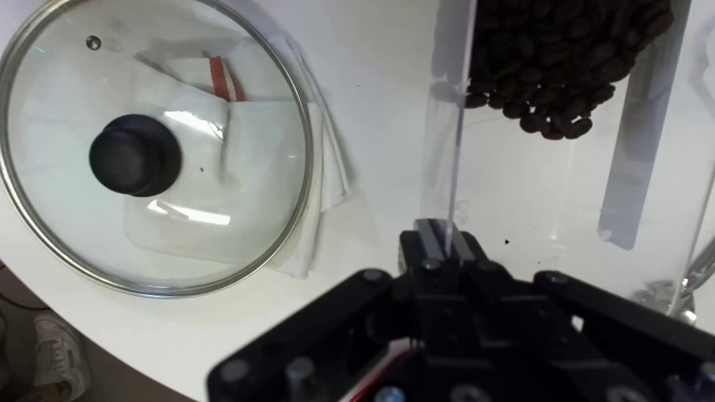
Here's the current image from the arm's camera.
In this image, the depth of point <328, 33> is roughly 12.5in.
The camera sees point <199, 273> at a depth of 14.1in.
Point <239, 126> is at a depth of 12.1in.
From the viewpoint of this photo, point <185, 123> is 11.6in away.
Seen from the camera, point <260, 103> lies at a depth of 12.3in.
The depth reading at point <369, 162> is 13.6in.
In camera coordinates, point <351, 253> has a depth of 14.4in.
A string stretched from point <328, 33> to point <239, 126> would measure 3.9in.
